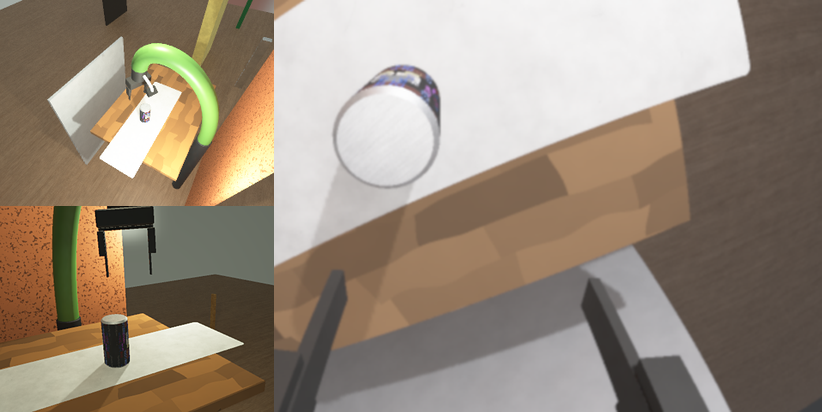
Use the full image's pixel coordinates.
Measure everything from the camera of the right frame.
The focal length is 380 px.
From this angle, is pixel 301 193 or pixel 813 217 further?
pixel 813 217

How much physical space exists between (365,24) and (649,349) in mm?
614

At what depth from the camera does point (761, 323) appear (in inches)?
88.69

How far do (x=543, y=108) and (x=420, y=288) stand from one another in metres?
0.238

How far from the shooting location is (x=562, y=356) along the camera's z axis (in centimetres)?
65.0

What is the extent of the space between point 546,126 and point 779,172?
175.7cm

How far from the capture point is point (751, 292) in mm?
2050

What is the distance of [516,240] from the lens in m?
0.408

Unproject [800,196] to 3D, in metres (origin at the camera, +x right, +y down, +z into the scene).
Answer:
(1.386, -0.096, 1.793)

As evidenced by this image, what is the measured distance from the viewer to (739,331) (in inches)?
87.18

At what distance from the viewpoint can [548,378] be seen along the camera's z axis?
61.7cm

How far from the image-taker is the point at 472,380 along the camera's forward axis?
2.131 ft

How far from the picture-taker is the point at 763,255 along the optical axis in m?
1.922

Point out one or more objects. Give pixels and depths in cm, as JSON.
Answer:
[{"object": "can", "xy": [390, 128], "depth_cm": 20.5}]

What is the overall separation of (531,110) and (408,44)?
12.3cm

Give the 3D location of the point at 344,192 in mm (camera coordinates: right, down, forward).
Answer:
(-195, -17, 334)
